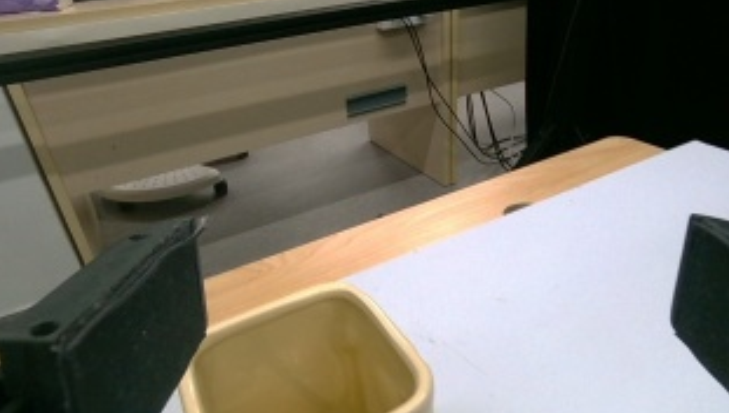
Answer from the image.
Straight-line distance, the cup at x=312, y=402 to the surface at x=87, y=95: 121 cm.
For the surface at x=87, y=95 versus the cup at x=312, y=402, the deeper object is the surface at x=87, y=95.
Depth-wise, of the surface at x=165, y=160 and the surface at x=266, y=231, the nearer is the surface at x=165, y=160.
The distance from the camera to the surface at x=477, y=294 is 38 cm.
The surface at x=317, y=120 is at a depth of 154 cm.
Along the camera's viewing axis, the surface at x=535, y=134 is 159 cm out.
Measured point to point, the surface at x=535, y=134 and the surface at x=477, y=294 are 132 cm apart.
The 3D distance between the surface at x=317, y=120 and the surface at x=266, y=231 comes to 41 cm.
